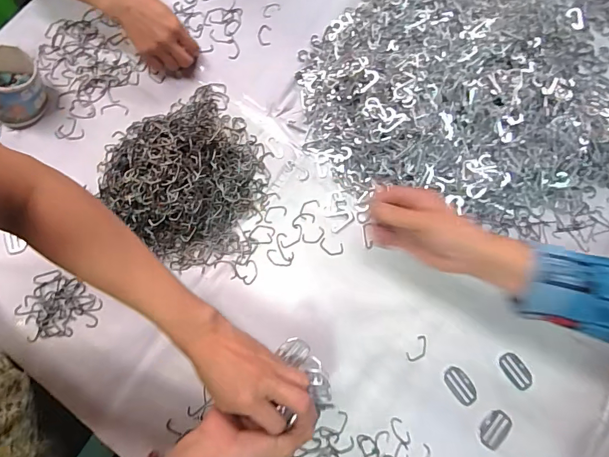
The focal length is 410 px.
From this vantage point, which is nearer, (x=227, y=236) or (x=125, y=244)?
(x=125, y=244)

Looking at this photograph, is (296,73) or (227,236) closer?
(227,236)

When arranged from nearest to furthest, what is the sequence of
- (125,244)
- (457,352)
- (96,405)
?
(125,244) → (96,405) → (457,352)

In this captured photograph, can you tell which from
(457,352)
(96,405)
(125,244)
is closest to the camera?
(125,244)

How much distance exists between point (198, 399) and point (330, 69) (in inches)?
19.44

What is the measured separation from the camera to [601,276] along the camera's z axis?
43.0 cm

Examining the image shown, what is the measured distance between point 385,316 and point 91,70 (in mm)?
552

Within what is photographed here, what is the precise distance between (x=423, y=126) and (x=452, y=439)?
0.40 meters

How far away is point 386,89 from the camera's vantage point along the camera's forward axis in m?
0.58

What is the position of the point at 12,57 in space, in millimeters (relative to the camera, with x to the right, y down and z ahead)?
(-393, -229, 482)

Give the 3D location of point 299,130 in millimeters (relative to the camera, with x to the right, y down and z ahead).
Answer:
(-10, -147, 606)

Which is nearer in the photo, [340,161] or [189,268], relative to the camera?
[189,268]

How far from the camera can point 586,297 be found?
432mm

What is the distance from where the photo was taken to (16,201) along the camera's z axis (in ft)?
0.93

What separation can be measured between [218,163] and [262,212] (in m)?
0.09

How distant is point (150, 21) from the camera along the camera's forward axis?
500 mm

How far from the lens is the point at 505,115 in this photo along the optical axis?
0.60 m

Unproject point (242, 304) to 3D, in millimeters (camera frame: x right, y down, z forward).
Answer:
(-85, 97, 536)

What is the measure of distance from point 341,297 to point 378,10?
1.502 feet

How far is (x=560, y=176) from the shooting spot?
634 millimetres

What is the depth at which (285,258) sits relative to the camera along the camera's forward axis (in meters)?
0.57

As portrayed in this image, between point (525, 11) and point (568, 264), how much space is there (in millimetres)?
438

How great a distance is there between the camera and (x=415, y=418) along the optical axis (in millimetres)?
555
